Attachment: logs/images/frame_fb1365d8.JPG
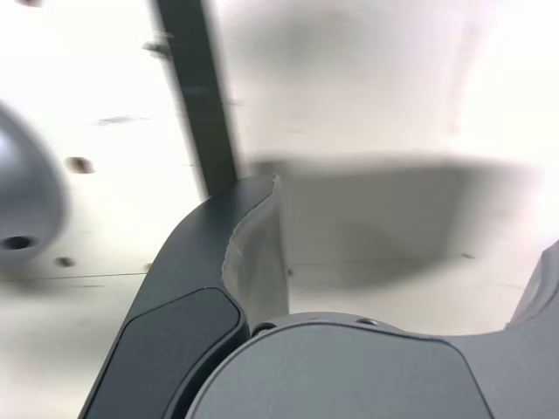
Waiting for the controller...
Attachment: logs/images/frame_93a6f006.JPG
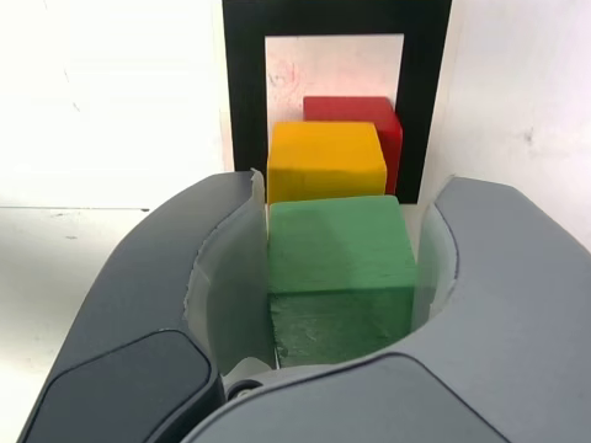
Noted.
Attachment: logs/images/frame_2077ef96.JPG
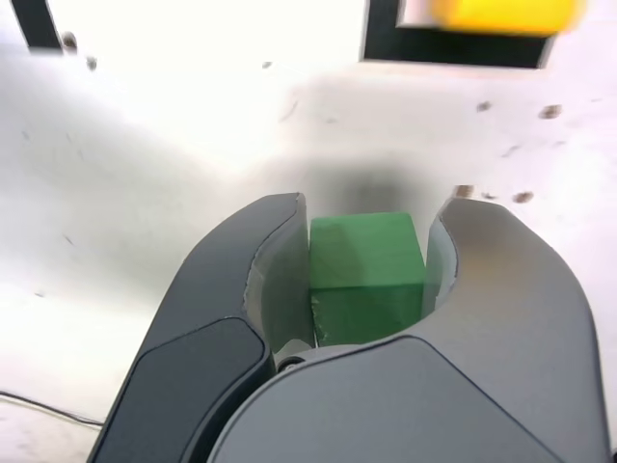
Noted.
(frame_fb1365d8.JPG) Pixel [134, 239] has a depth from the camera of 7.3 in.
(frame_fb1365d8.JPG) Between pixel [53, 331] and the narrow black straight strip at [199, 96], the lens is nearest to the narrow black straight strip at [199, 96].
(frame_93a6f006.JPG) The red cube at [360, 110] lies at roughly 8.6 in from the camera.
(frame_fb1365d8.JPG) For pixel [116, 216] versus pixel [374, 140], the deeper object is pixel [116, 216].
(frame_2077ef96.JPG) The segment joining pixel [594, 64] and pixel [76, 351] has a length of 18.2 in.
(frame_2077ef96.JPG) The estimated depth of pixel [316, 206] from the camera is 10.1 in.
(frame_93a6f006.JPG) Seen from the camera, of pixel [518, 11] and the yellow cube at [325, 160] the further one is pixel [518, 11].
